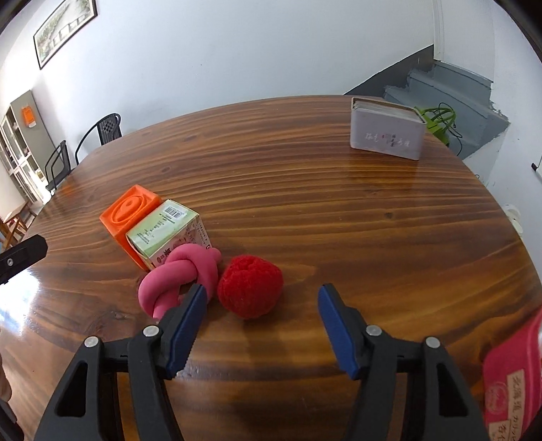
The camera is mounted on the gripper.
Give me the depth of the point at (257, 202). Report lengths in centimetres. 22 cm
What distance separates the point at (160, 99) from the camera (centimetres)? 152 cm
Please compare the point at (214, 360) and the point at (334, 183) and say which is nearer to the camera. the point at (214, 360)
